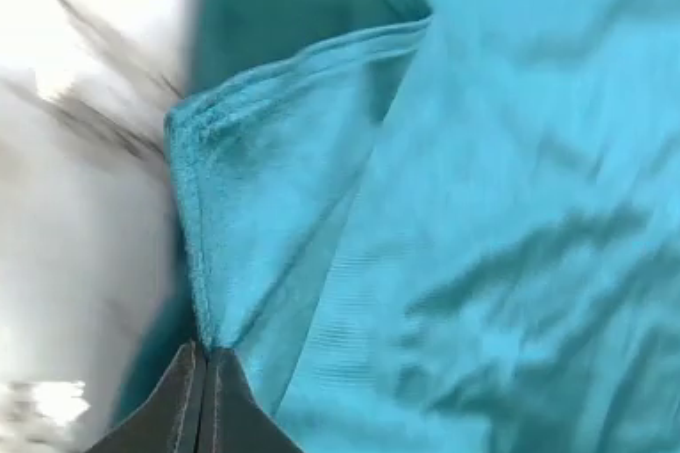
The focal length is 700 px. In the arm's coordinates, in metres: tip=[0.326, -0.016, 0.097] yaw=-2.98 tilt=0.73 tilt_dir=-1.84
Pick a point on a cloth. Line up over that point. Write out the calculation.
Cloth: pixel (485, 155)
Spot straight below the gripper: (133, 287)
Error right in the image ≈ 0.131 m
Error up in the image ≈ 0.038 m
Image right, in the arm's axes = (cos(yaw), sin(yaw)) = (cos(-2.98), sin(-2.98)) = (-0.987, -0.161)
Image up, in the arm's axes = (-sin(yaw), cos(yaw)) = (0.161, -0.987)
Move = error right × image right + error up × image up = 0.131 × (-0.987, -0.161) + 0.038 × (0.161, -0.987) = (-0.123, -0.059) m
New position = tip + move = (0.326, -0.016) + (-0.123, -0.059) = (0.203, -0.075) m
Distance to move = √((-0.123)² + (-0.059)²) = 0.136 m
Lined up before the move (within 0.02 m)? 0.136 ≥ 0.02, so no
